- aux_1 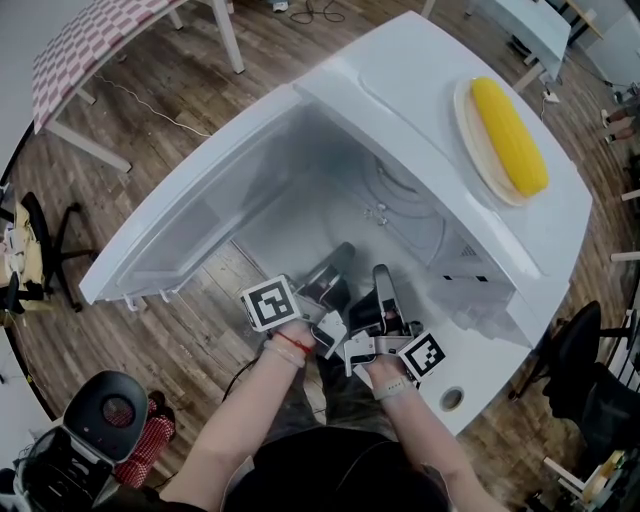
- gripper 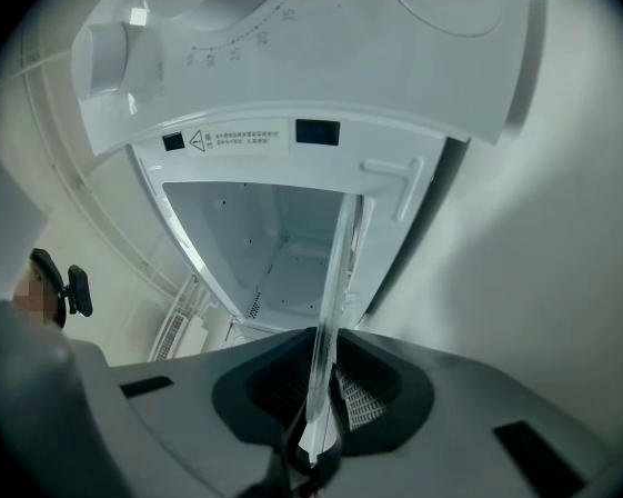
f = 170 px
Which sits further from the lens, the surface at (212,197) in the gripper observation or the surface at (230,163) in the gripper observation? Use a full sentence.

Between the surface at (230,163) in the gripper observation and the surface at (212,197) in the gripper observation, the one lying at greater depth is the surface at (212,197) in the gripper observation.

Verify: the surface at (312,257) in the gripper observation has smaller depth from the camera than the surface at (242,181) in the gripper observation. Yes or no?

no

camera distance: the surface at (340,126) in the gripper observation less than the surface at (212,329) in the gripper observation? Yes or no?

yes

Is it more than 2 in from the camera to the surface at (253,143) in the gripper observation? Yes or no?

yes

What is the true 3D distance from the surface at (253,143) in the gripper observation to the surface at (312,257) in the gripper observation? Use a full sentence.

distance from the surface at (253,143) in the gripper observation to the surface at (312,257) in the gripper observation is roughly 14.8 in

